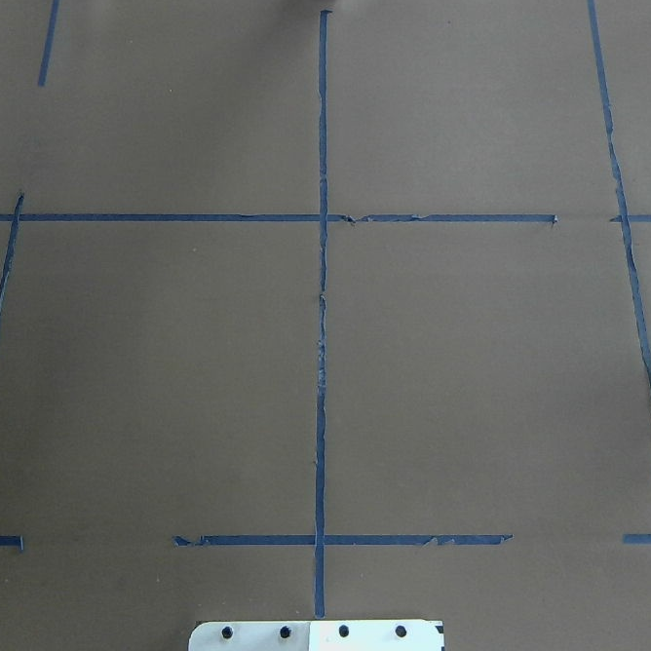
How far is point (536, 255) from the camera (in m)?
0.886
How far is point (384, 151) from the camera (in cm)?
93.8
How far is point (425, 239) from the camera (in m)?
0.889
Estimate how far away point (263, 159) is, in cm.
93.2
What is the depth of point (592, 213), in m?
0.902
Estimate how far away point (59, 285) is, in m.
0.859
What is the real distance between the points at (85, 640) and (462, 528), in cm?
42.3
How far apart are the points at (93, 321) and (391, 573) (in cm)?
47.0
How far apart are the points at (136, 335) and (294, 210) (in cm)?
26.0
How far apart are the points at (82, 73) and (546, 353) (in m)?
0.750
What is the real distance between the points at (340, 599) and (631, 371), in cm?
43.7
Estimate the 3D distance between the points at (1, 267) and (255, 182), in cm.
34.4
